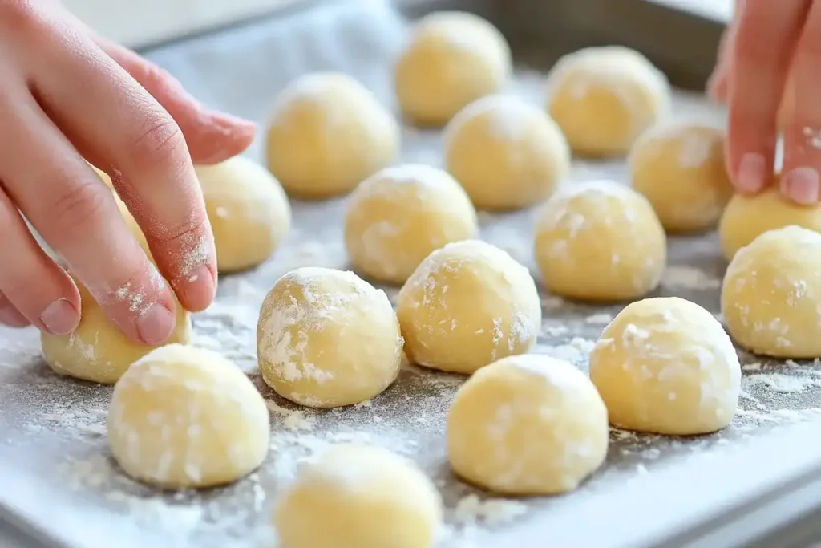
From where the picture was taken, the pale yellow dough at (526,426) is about 0.493 m away.
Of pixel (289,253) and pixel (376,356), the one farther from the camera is pixel (289,253).
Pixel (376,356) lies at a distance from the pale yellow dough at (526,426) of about 0.068 m.
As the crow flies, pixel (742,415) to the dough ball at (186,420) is 0.170 m.
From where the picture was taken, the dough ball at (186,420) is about 0.497 m away.
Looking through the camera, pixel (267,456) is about 0.514 m away.
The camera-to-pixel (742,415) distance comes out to 0.533 m.
